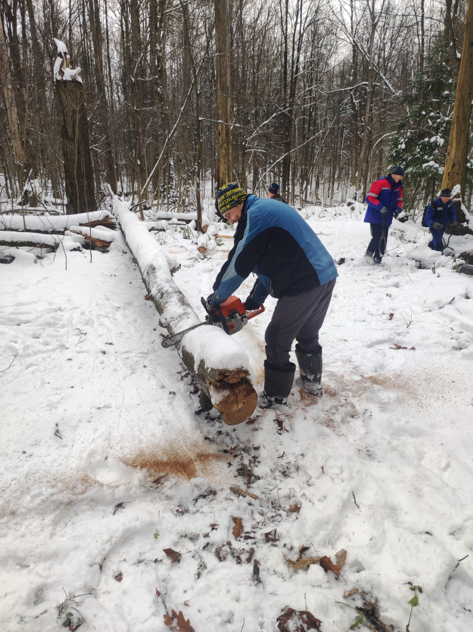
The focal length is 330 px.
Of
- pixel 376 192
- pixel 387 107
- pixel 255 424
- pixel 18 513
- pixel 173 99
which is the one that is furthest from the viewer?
pixel 387 107

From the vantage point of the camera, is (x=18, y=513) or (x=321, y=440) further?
(x=321, y=440)

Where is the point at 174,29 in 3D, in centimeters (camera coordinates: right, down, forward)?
(-191, -885, 1016)

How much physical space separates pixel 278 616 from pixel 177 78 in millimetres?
15345

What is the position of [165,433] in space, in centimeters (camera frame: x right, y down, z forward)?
(-56, 93, 262)

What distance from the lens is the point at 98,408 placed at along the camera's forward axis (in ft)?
9.01

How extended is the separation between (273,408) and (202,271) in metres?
3.69

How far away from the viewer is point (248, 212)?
97.9 inches

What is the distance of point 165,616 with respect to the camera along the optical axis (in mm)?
1524

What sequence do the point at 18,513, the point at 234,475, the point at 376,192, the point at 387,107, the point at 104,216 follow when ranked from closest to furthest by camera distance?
the point at 18,513
the point at 234,475
the point at 376,192
the point at 104,216
the point at 387,107

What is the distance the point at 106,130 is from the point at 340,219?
10.1m

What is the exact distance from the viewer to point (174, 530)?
1923 millimetres

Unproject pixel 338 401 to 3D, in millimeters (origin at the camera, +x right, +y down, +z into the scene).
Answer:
(944, 795, 3061)

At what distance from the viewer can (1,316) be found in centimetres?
354

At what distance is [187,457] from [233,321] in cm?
117

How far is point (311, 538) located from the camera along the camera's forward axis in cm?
187

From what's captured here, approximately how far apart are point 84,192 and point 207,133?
13037 mm

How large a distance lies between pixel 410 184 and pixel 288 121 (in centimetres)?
719

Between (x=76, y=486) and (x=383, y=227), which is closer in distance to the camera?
(x=76, y=486)

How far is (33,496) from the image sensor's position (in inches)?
78.9

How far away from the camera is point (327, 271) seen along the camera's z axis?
8.70 ft

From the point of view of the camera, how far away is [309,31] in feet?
52.7

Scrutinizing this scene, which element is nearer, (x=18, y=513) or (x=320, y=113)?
(x=18, y=513)
